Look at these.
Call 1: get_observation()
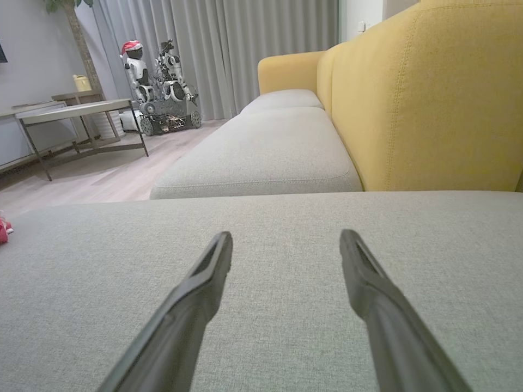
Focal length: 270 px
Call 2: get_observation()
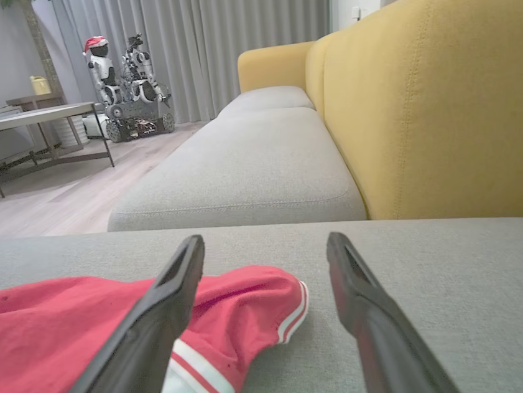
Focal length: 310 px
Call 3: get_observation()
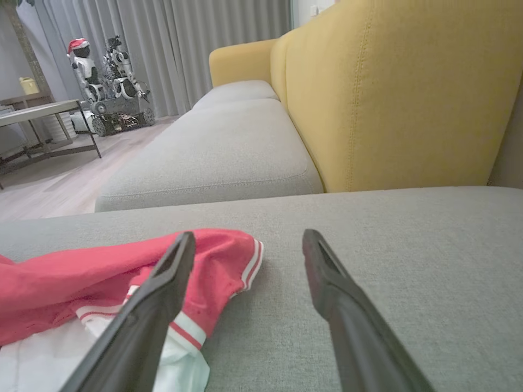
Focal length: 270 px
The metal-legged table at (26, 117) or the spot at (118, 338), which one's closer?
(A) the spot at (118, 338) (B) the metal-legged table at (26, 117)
A
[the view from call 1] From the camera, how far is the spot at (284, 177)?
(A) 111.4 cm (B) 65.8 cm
B
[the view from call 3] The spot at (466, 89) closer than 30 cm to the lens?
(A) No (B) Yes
A
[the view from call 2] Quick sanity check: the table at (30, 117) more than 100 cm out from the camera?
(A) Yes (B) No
A
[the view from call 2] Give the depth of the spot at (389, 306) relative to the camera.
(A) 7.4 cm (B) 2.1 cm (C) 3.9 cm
A
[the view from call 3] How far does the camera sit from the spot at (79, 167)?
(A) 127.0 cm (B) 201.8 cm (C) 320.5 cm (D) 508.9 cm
B
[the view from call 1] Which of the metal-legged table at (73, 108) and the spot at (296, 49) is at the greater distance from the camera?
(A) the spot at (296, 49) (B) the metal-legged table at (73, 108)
A
